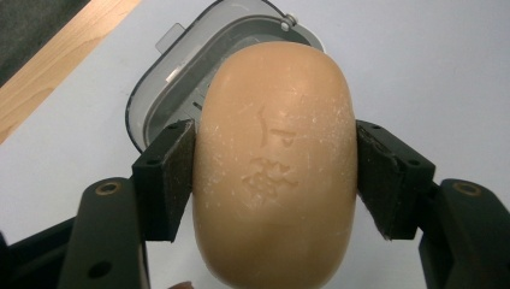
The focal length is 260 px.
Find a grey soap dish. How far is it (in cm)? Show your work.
Location: (162, 90)
Opposite edges: (128, 104), (285, 16)
Apparent size = √((285 - 128)² + (104 - 16)²) = 180 px
Actual size ≈ 11.7 cm
Depth = focal length × actual size / apparent size = 260 × 11.7 / 180 = 16.9 cm
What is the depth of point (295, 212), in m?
0.076
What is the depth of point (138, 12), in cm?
23.3
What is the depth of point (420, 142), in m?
0.193
